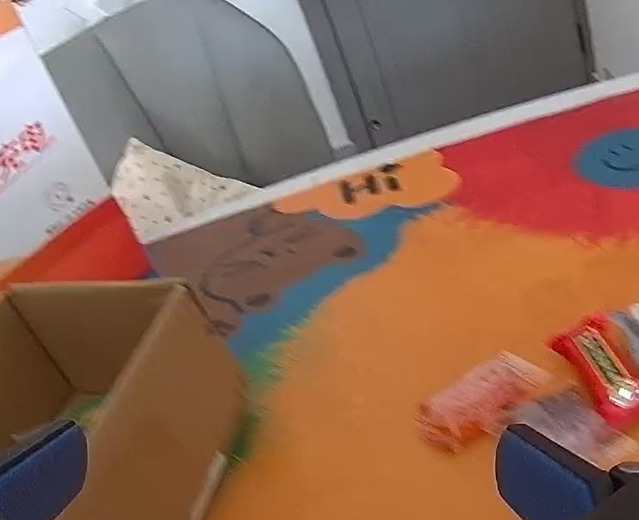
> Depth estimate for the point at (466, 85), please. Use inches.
78.1 in
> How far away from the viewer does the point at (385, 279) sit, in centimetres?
43.7 cm
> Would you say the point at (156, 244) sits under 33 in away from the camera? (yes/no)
yes
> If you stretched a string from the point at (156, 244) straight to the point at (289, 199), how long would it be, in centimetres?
13.4 cm
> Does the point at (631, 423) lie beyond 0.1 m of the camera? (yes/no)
yes
